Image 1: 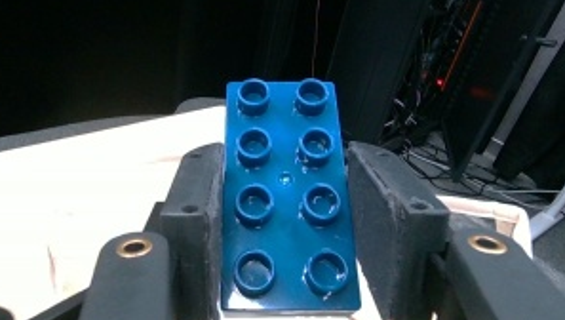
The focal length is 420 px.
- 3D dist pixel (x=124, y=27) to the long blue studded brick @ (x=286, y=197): 1.4 metres
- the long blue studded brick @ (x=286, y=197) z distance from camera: 0.1 metres
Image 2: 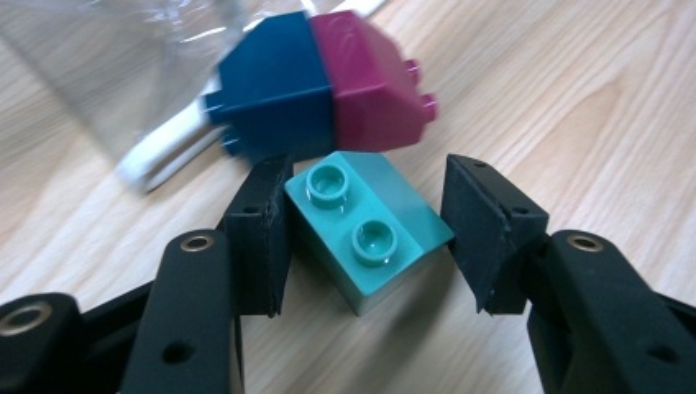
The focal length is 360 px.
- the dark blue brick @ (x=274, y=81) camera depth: 0.1 metres
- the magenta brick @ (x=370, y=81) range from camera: 0.1 metres
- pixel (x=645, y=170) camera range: 0.1 metres
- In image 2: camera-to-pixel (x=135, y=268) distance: 0.1 metres
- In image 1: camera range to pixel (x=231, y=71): 1.7 metres
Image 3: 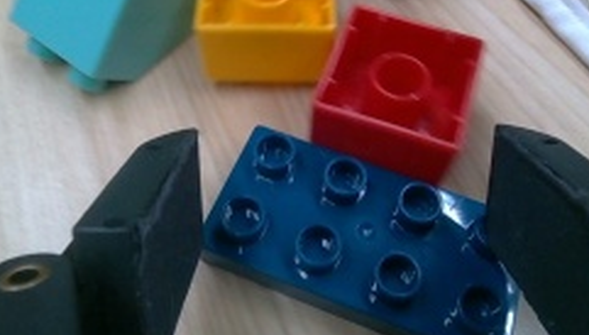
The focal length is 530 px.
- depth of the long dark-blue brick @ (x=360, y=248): 0.1 metres
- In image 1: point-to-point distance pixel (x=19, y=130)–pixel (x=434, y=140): 1.9 metres
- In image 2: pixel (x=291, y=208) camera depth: 0.1 metres
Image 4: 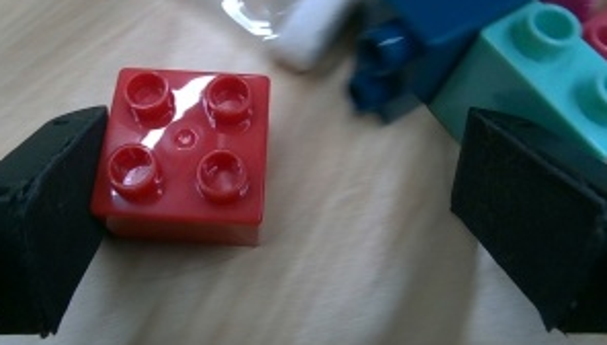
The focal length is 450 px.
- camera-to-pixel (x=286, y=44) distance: 0.1 metres
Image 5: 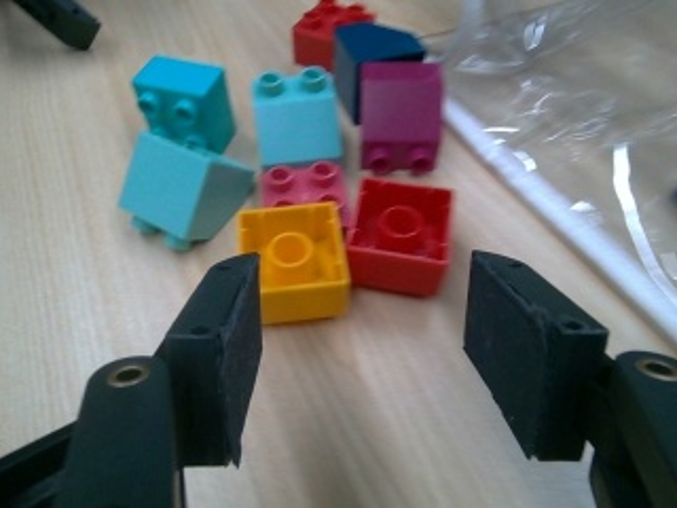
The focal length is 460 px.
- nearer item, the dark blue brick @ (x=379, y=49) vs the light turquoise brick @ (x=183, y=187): the light turquoise brick
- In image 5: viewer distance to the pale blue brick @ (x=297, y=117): 0.2 metres
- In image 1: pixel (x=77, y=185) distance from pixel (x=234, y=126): 0.4 metres
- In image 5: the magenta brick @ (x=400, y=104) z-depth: 0.2 metres
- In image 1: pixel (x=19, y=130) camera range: 1.3 metres
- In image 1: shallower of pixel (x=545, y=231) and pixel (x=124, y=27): pixel (x=124, y=27)
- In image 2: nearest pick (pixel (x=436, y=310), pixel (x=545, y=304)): pixel (x=545, y=304)
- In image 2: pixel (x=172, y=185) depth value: 0.1 metres
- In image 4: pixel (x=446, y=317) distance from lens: 0.1 metres
